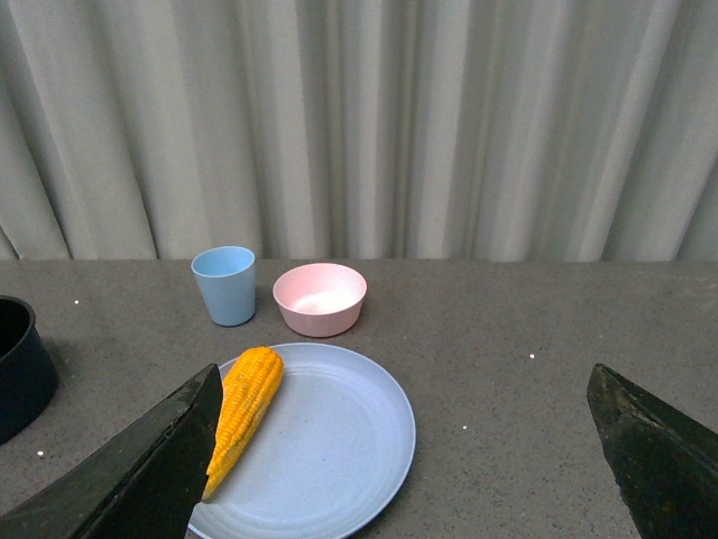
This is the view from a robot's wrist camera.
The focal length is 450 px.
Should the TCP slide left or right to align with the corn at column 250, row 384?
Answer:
left
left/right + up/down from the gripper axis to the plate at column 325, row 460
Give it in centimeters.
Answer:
3.8 left and 27.0 down
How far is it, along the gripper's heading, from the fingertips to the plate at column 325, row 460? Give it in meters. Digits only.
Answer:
0.183
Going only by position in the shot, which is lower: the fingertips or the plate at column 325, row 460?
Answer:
the plate at column 325, row 460
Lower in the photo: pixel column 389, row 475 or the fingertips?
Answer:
pixel column 389, row 475
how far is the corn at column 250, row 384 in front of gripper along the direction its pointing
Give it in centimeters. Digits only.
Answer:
23.4
